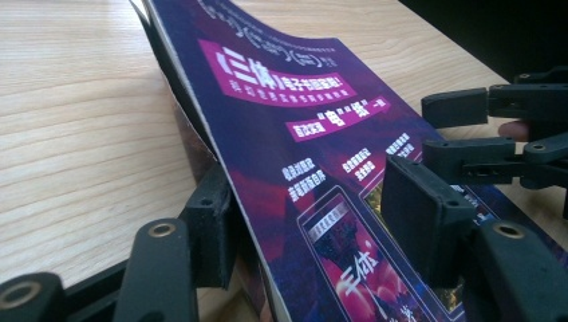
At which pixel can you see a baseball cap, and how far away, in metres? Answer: no baseball cap visible
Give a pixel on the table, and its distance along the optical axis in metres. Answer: x=81, y=134, 0.12 m
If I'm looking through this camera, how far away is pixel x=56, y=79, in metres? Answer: 0.14 m
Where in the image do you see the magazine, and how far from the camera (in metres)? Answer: x=302, y=134, 0.15 m
